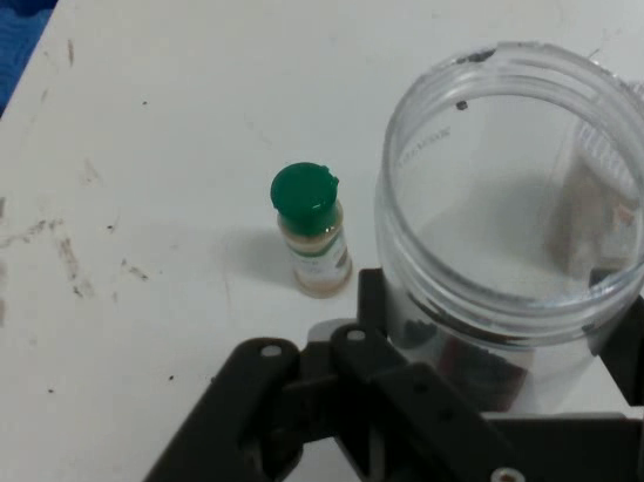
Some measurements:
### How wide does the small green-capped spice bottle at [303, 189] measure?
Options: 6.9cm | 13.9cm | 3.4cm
3.4cm

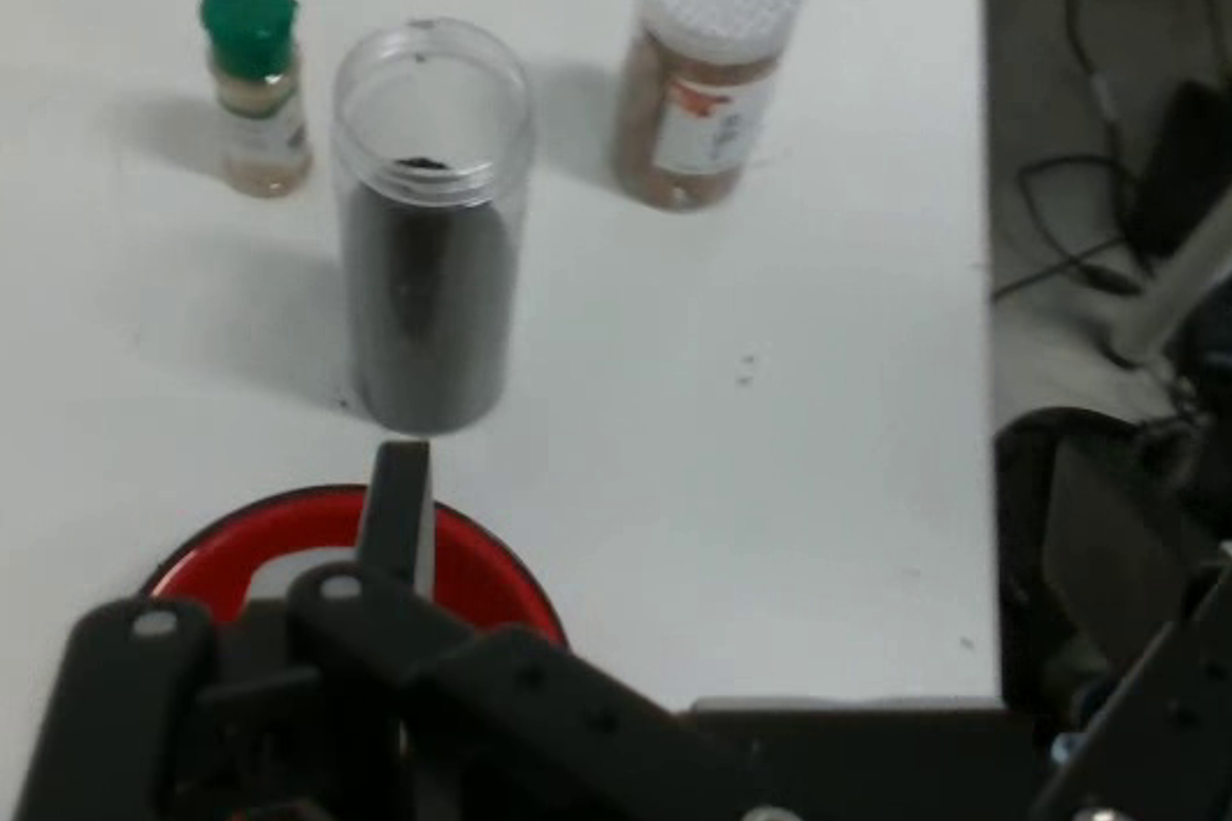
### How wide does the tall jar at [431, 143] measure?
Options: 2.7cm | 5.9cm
5.9cm

